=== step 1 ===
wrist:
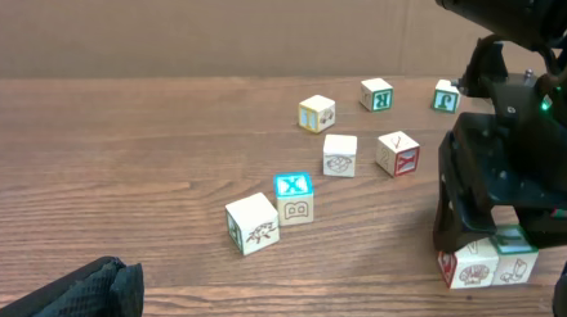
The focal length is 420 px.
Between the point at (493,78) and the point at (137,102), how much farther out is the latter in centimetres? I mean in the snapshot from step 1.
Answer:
29.0 cm
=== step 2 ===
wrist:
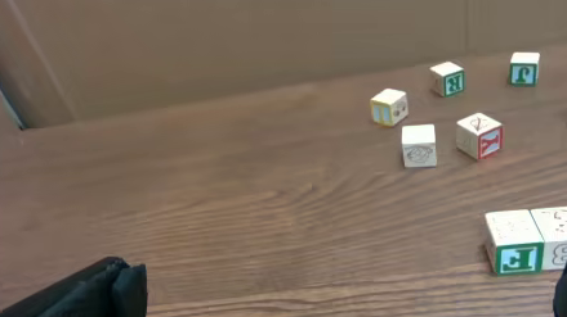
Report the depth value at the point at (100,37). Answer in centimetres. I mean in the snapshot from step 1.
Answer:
61.5 cm
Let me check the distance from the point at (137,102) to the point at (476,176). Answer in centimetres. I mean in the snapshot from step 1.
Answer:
45.1 cm
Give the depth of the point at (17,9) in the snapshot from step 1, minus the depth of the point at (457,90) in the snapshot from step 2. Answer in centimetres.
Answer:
11.9 cm
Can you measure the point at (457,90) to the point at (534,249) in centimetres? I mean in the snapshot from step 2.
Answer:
27.5 cm
